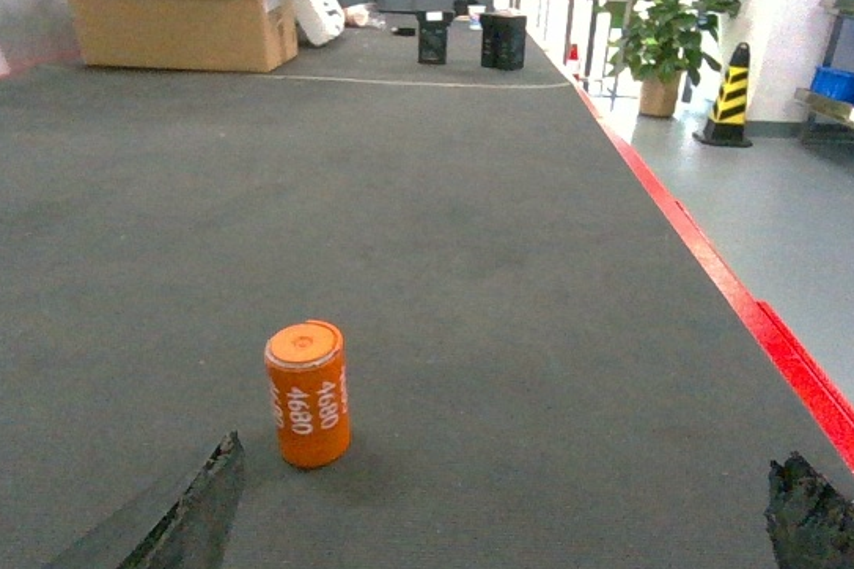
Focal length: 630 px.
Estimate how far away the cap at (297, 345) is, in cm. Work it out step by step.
Physical size ≈ 3.9 cm
Edges: (268, 345), (340, 345)
Size in pixels = 340 − 268 = 72 px
Distance from the camera = focal length × physical size / size in pixels = 630 × 3.9 / 72 = 34.1 cm
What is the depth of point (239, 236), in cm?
64.6
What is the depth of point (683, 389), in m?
0.446
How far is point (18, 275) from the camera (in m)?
0.576
